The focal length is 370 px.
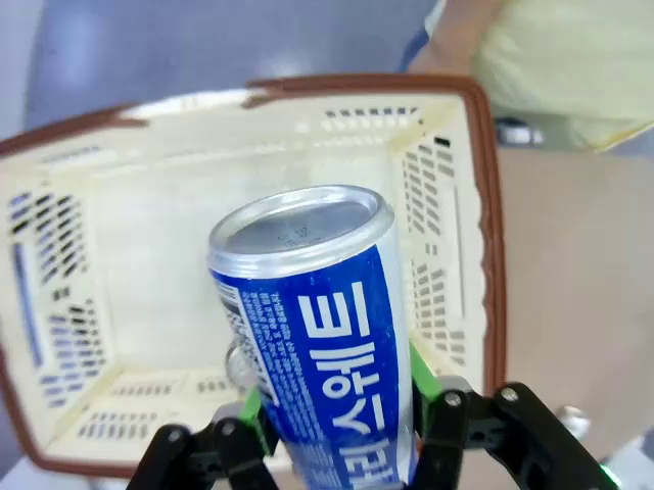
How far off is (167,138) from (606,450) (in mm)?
885

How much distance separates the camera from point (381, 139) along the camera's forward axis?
1.257ft

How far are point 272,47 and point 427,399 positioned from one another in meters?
0.416

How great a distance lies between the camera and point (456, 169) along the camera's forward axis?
0.259 metres

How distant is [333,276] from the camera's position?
0.271 feet

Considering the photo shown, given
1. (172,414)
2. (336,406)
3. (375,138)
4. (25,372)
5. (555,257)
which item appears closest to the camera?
(336,406)

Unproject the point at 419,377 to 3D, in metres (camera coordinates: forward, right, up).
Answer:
(0.117, 0.031, -0.042)

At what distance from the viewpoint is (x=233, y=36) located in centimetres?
38.4

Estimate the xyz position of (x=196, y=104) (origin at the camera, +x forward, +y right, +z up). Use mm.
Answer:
(213, -83, 93)

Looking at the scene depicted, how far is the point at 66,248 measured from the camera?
1.040 ft

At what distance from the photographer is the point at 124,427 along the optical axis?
27.3 cm

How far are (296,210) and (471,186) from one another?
174 millimetres

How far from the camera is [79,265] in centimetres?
33.9

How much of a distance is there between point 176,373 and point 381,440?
0.365 m

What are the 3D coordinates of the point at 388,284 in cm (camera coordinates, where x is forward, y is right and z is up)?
(9.1, 1.5, -0.8)

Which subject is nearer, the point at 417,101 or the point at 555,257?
the point at 417,101

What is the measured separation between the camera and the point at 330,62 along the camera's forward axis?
401 mm

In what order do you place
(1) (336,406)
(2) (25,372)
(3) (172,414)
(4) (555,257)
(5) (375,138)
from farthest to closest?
(4) (555,257) → (5) (375,138) → (3) (172,414) → (2) (25,372) → (1) (336,406)

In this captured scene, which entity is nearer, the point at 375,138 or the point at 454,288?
the point at 454,288

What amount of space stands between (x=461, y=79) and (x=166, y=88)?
0.333m

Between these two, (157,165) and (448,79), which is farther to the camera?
(157,165)

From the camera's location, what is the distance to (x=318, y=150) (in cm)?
40.6

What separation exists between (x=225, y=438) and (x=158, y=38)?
1.500ft
